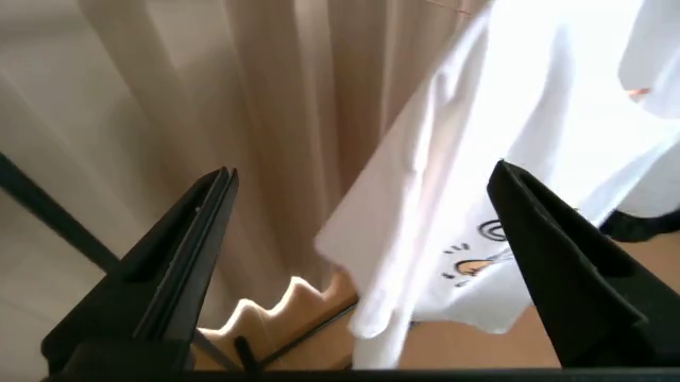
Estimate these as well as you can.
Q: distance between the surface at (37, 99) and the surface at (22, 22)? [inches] The Euclidean distance from the surface at (37, 99) to the surface at (22, 22) measures 4.1 in.
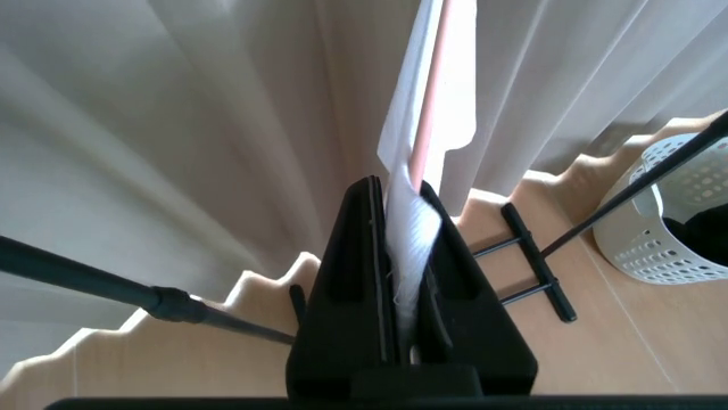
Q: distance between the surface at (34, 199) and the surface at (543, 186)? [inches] The Euclidean distance from the surface at (34, 199) to the surface at (543, 186) measures 55.0 in.
